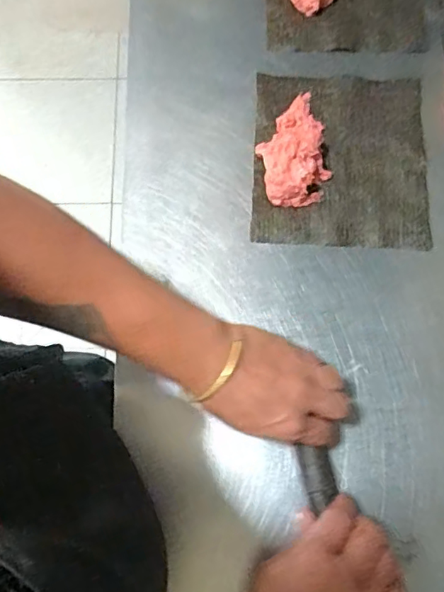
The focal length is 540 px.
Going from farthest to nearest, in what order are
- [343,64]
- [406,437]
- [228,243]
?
[343,64]
[228,243]
[406,437]

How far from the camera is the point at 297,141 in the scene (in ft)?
1.779

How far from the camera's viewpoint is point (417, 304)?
0.524m

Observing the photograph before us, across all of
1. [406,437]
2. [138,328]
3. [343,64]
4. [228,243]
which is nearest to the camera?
[138,328]

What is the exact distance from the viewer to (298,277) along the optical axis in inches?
21.19

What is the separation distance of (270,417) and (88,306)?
0.530 feet

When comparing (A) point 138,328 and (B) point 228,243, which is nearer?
(A) point 138,328

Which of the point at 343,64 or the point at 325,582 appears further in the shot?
the point at 343,64

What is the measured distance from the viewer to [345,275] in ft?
1.762

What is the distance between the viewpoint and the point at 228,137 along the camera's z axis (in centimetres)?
58.2

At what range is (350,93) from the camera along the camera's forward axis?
59.9 cm

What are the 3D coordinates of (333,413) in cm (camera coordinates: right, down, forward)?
(9.2, 9.7, 44.2)

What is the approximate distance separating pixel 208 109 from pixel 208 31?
10.8cm

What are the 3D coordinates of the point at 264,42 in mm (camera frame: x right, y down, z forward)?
(49, -290, 618)

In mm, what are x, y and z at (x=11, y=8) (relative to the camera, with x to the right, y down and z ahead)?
(-631, -861, 1629)

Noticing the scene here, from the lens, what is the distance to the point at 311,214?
1.823 feet

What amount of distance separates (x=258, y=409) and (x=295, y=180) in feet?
0.787

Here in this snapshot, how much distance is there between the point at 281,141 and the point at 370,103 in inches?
4.87

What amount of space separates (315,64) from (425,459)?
0.434 m

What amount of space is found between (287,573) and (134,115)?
46.7cm

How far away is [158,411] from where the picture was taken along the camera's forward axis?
61.0 centimetres

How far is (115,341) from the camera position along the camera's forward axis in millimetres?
382

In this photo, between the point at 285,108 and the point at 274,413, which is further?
the point at 285,108
